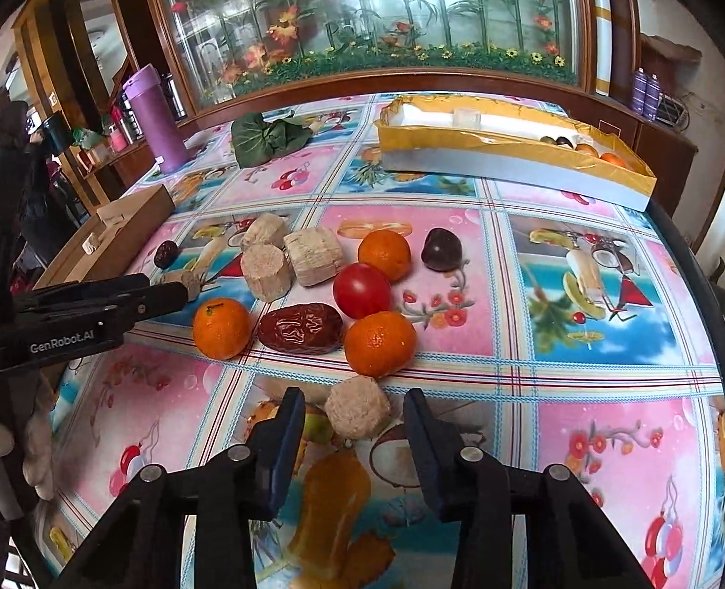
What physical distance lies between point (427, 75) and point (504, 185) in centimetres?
101.5

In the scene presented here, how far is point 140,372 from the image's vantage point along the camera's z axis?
162mm

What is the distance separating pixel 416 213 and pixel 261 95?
126.5 centimetres

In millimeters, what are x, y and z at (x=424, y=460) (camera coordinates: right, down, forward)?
(19, 49, 79)

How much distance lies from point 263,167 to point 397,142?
0.184m

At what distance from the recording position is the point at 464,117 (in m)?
0.324

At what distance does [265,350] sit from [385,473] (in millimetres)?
94

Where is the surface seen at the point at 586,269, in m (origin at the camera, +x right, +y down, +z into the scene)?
(0.156, -0.021, 0.169)

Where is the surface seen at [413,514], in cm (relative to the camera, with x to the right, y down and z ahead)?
(2.2, 8.8, 9.8)

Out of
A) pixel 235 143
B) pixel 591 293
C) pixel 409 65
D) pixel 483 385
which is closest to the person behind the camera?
pixel 483 385

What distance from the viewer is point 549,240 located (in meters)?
0.191

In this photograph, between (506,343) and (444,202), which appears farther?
(444,202)

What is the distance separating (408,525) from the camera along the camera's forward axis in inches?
3.73

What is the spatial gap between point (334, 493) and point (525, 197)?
0.853 ft

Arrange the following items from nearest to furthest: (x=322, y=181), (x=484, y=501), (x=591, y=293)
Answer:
(x=484, y=501) → (x=591, y=293) → (x=322, y=181)

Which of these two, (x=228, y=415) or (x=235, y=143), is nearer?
(x=228, y=415)

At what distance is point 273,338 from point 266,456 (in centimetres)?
8.2

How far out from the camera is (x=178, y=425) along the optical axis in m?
0.135

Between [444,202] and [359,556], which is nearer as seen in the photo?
[359,556]

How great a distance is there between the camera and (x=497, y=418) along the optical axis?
0.120 m

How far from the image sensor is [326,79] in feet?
3.284

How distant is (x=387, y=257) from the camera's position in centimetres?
16.8

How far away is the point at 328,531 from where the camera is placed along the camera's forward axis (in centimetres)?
9.6
